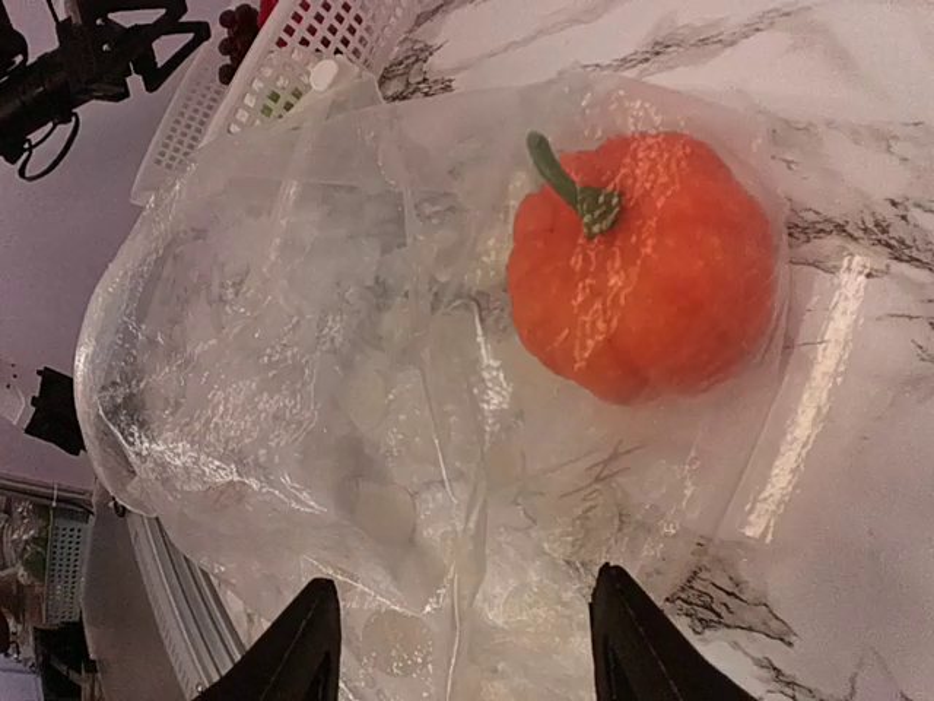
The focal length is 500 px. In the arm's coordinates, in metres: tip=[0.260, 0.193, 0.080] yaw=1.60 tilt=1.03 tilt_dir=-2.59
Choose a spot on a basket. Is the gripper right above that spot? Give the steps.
Basket: pixel (358, 29)
Spot straight below the gripper: (607, 571)
Offset right in the image ≈ -0.101 m
Offset up in the image ≈ 0.320 m
Image right, in the arm's axes = (cos(yaw), sin(yaw)) = (cos(1.60), sin(1.60)) = (-0.029, 1.000)
Image up, in the arm's axes = (-sin(yaw), cos(yaw)) = (-1.000, -0.029)
Move = offset right * image right + offset up * image up = -0.101 * (-0.029, 1.000) + 0.320 * (-1.000, -0.029) = (-0.317, -0.110) m
Goal = tip + move = (0.260, 0.193) + (-0.317, -0.110) = (-0.057, 0.083) m
Length of the move = sqrt((-0.317)^2 + (-0.110)^2) = 0.336 m
Lined up (within 0.02 m)? 0.336 >= 0.02, so no
